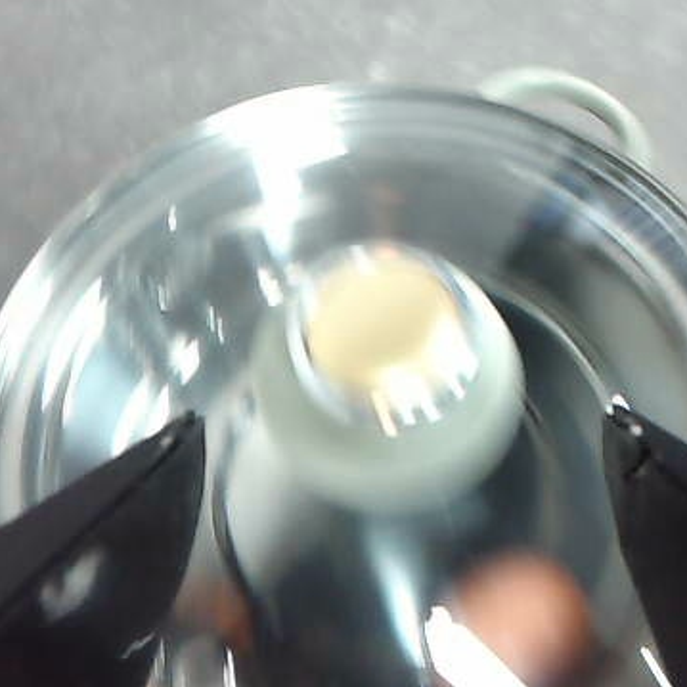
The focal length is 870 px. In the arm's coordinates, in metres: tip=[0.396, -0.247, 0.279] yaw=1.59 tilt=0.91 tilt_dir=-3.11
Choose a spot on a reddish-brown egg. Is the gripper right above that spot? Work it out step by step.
Reddish-brown egg: pixel (515, 594)
Where the gripper would land: (422, 644)
Error right in the picture ≈ 0.032 m
Error up in the picture ≈ 0.013 m
Picture right, in the arm's axes = (cos(yaw), sin(yaw)) = (cos(1.59), sin(1.59)) = (-0.019, 1.000)
Picture up, in the arm's axes = (-sin(yaw), cos(yaw)) = (-1.000, -0.019)
Move = error right * picture right + error up * picture up = 0.032 * (-0.019, 1.000) + 0.013 * (-1.000, -0.019) = (-0.014, 0.032) m
New position = tip + move = (0.396, -0.247) + (-0.014, 0.032) = (0.382, -0.215) m
Distance to move = sqrt((-0.014)^2 + 0.032^2) = 0.035 m
Lined up (within 0.02 m)? 0.035 >= 0.02, so no
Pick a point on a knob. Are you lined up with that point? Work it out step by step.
Knob: pixel (387, 364)
Where the gripper would land: (422, 644)
Error right in the picture ≈ -0.005 m
Error up in the picture ≈ 0.040 m
Picture right, in the arm's axes = (cos(yaw), sin(yaw)) = (cos(1.59), sin(1.59)) = (-0.019, 1.000)
Picture up, in the arm's axes = (-sin(yaw), cos(yaw)) = (-1.000, -0.019)
Move = error right * picture right + error up * picture up = -0.005 * (-0.019, 1.000) + 0.040 * (-1.000, -0.019) = (-0.040, -0.006) m
New position = tip + move = (0.396, -0.247) + (-0.040, -0.006) = (0.356, -0.253) m
Distance to move = sqrt((-0.040)^2 + (-0.006)^2) = 0.040 m
Lined up (within 0.02 m)? 0.040 >= 0.02, so no
